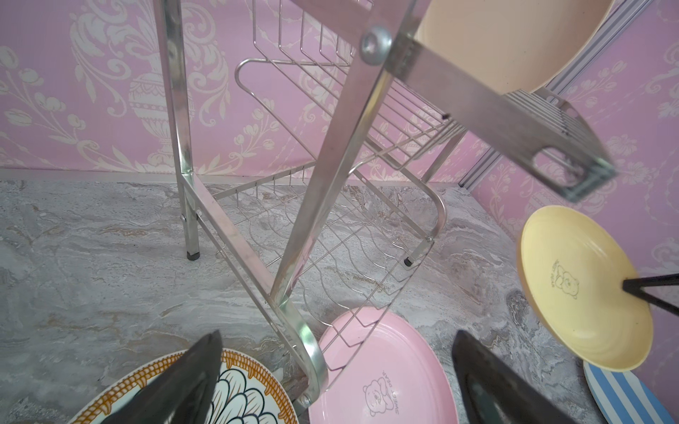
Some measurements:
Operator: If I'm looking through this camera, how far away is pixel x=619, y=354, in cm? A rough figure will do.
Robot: 29 cm
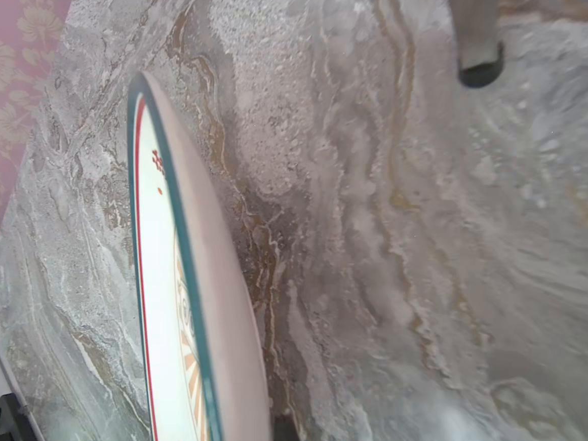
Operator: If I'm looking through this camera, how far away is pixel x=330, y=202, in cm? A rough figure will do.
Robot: 18 cm
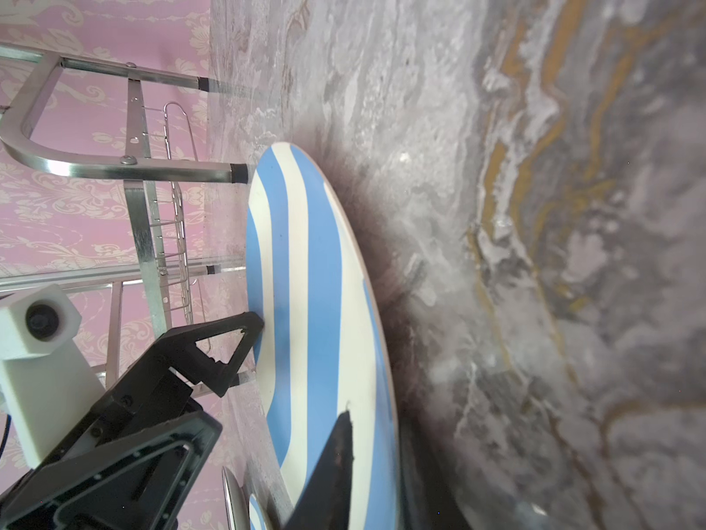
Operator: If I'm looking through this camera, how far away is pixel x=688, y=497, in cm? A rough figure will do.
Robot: 4 cm
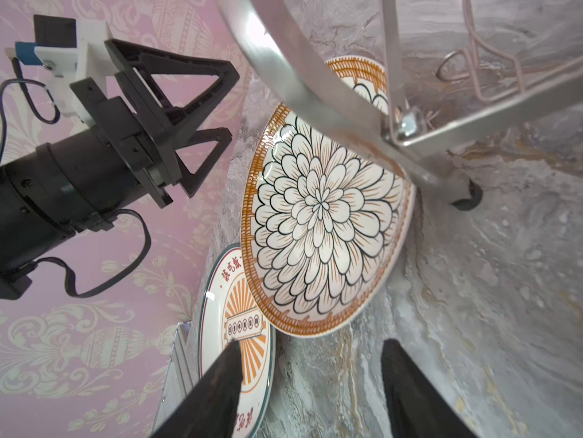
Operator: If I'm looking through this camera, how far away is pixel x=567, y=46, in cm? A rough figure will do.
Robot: 11 cm
